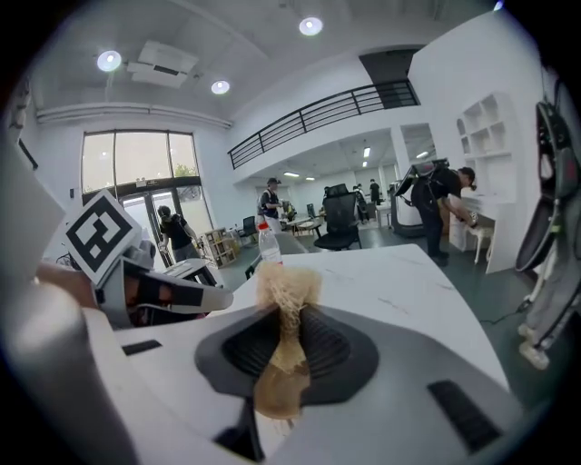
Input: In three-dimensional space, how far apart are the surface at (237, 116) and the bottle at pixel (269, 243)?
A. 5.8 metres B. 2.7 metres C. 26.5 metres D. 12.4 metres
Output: A.
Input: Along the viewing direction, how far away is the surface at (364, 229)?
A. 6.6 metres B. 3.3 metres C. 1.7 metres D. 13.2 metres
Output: B.
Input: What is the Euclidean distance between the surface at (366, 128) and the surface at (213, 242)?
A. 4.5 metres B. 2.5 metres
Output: A.
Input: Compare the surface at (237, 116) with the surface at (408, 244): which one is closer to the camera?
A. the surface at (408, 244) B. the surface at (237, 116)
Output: A.
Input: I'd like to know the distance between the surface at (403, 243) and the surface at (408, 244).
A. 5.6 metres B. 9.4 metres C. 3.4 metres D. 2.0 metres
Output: D.
